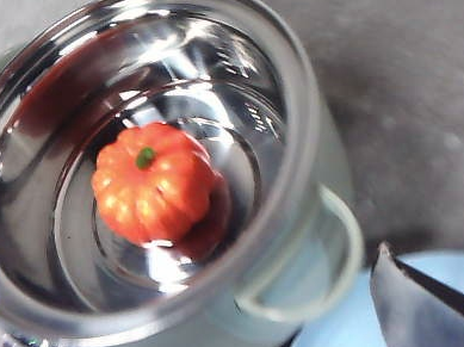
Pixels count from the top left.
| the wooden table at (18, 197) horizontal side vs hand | No wooden table visible |
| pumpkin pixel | (152, 184) |
